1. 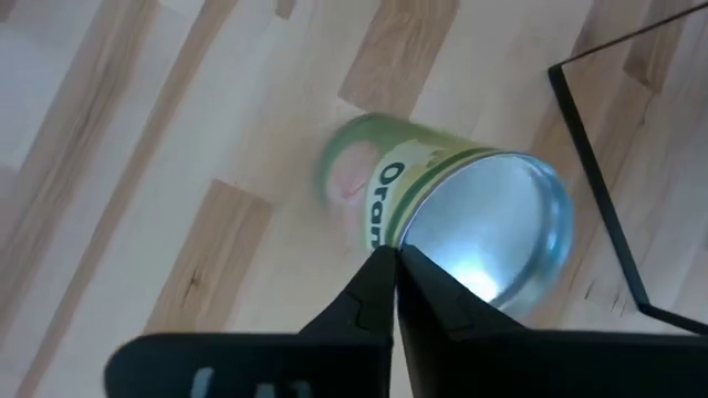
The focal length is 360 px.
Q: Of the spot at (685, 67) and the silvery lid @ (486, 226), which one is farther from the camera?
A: I'd go with the spot at (685, 67).
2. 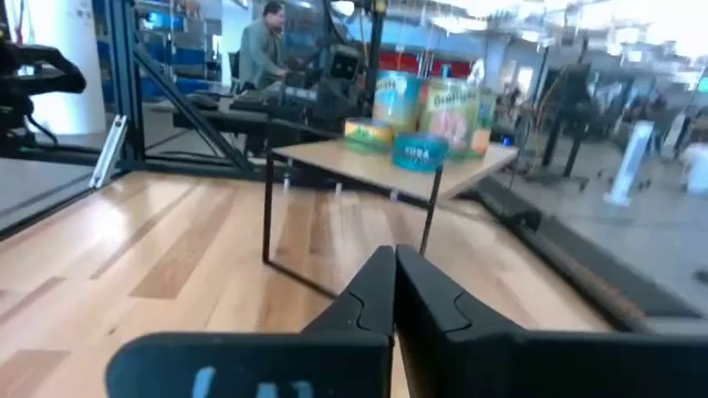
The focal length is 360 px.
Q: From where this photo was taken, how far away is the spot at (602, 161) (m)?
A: Its depth is about 3.920 metres.
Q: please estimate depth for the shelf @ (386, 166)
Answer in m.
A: About 0.401 metres.
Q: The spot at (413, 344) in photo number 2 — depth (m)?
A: 0.082 metres or so.
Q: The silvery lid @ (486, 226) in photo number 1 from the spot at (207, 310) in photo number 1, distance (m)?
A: Roughly 0.162 metres in a straight line.
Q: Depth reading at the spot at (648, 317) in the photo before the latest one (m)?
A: Roughly 0.278 metres from the viewpoint.
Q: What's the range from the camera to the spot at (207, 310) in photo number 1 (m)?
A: Depth: 0.202 metres.
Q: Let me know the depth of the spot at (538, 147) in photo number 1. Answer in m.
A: Approximately 0.245 metres.
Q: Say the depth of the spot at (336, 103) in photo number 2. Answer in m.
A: The depth is 0.552 metres.
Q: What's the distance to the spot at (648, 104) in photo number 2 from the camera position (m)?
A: 3.603 metres.
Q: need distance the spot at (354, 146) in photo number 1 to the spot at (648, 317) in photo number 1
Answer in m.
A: Looks like 0.279 metres.
